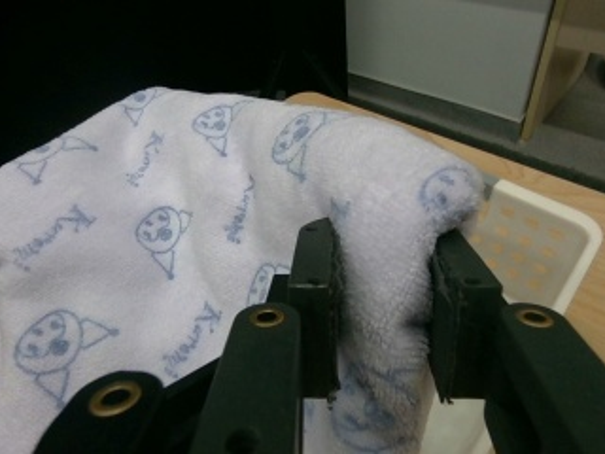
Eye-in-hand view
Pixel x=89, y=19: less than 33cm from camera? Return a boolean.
false

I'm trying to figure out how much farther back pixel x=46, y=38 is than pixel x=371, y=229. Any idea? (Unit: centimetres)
around 66.4cm

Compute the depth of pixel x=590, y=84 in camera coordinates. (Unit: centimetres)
around 146.6cm

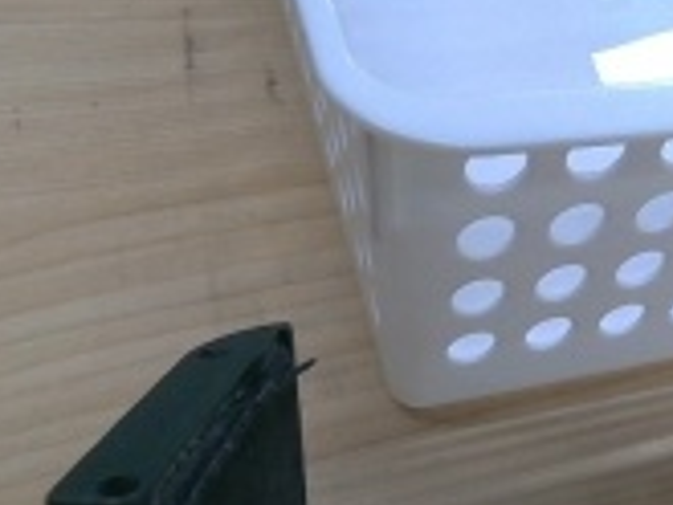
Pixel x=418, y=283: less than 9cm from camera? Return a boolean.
false

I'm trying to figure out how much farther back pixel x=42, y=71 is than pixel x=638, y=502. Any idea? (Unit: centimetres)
around 9.6cm

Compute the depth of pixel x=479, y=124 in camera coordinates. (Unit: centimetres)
around 11.0cm

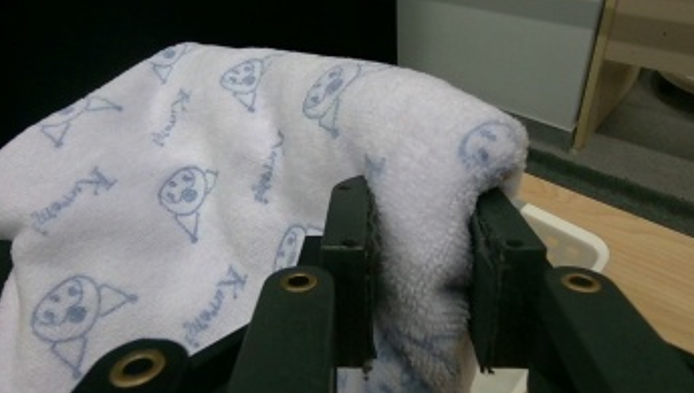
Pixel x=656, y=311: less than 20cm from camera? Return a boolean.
false

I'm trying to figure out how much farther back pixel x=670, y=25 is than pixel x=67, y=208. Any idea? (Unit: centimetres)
around 88.3cm

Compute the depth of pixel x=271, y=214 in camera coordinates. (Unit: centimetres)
around 13.0cm

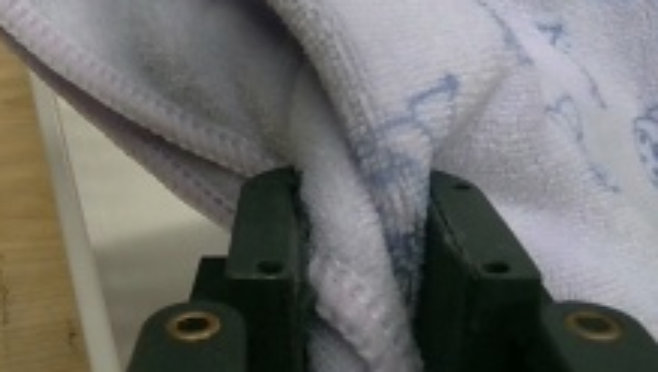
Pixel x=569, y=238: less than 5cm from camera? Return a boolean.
false

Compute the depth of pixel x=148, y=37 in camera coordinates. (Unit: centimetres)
around 10.0cm

